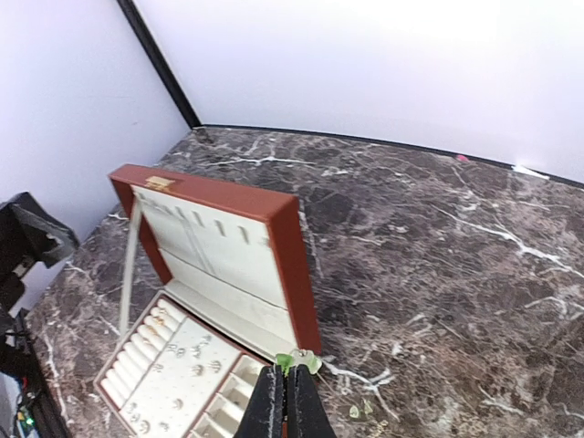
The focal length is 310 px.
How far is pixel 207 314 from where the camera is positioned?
13.38 inches

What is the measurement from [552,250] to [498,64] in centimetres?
26.0

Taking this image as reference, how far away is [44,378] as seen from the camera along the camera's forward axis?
419mm

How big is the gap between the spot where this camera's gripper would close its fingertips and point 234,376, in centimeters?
21.8

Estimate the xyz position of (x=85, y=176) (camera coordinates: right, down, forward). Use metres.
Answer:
(-0.505, -0.110, 0.684)

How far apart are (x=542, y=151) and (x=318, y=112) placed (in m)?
0.428

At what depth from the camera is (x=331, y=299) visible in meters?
0.371

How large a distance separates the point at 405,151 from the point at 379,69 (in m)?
0.146

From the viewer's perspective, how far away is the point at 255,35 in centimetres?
53.7

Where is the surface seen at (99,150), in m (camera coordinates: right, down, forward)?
(-0.473, -0.180, 0.698)

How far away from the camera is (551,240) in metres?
0.302

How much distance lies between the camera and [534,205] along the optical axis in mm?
342

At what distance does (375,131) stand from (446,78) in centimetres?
18.6

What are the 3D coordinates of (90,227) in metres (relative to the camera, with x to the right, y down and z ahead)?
(-0.513, 0.021, 0.726)

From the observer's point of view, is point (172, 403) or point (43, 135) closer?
point (172, 403)

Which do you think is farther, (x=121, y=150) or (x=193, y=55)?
(x=121, y=150)

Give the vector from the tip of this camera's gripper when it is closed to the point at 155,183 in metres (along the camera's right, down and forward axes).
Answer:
(-0.103, -0.081, 0.143)

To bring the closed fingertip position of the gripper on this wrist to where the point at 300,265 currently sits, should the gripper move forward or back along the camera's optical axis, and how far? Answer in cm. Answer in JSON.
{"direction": "forward", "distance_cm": 11.5}

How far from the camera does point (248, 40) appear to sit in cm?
55.4

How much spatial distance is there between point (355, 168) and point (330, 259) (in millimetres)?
182

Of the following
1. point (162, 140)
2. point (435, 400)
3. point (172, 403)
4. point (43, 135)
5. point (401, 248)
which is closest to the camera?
point (435, 400)

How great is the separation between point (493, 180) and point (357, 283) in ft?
0.870

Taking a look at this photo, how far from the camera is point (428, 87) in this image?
16.76 inches

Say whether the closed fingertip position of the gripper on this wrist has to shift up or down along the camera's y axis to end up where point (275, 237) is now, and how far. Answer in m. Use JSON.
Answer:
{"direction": "up", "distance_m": 0.042}

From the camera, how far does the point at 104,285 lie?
20.85 inches

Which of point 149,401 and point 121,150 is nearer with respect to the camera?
point 149,401

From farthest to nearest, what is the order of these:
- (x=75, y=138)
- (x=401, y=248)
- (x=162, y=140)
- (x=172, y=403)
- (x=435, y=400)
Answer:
(x=162, y=140) → (x=75, y=138) → (x=401, y=248) → (x=172, y=403) → (x=435, y=400)
